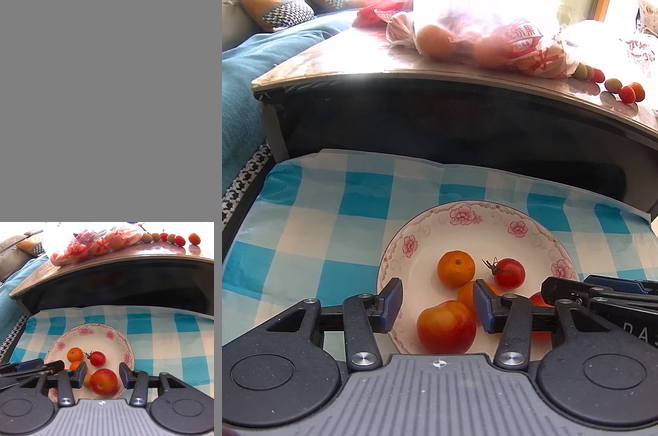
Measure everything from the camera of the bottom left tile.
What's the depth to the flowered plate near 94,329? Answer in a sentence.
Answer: Relative to the camera, the flowered plate near 94,329 sits at a depth of 266 millimeters.
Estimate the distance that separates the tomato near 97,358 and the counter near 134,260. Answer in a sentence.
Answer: A straight line from the tomato near 97,358 to the counter near 134,260 would be 185 millimeters long.
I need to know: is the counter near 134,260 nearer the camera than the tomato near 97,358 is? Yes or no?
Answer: yes
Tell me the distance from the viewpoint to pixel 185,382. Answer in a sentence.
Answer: Pixel 185,382 sits 168 millimeters from the camera.
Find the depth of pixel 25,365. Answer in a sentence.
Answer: The picture puts pixel 25,365 at a depth of 163 millimeters.
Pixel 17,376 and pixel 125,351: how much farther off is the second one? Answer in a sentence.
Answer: Depth-wise, pixel 125,351 exceeds pixel 17,376 by 120 millimeters.
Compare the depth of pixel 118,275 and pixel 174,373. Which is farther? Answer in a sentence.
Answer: Comparing pixel 174,373 and pixel 118,275, the more distant object is pixel 118,275.
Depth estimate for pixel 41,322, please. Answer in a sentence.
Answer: Looking through the camera, pixel 41,322 is about 346 millimeters away.
